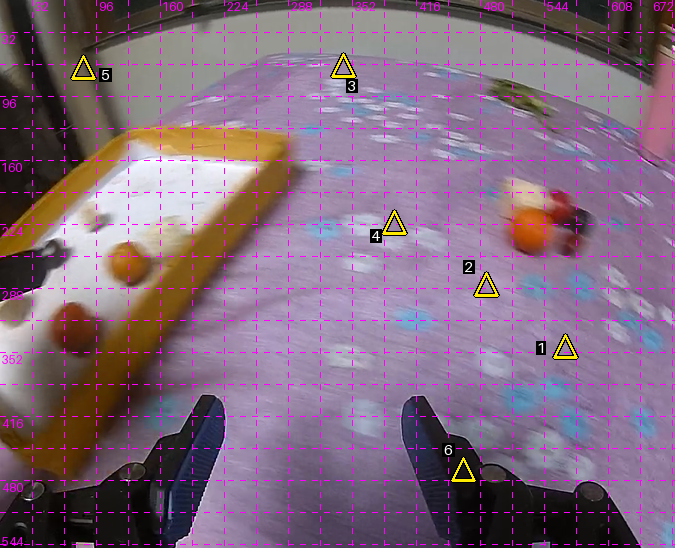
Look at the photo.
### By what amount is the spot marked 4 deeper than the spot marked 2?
roughly 42 mm

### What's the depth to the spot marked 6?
roughly 74 mm

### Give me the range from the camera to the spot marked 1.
roughly 195 mm

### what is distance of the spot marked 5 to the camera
roughly 1259 mm

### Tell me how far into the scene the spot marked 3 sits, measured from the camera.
roughly 542 mm

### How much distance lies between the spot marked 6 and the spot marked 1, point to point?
roughly 168 mm

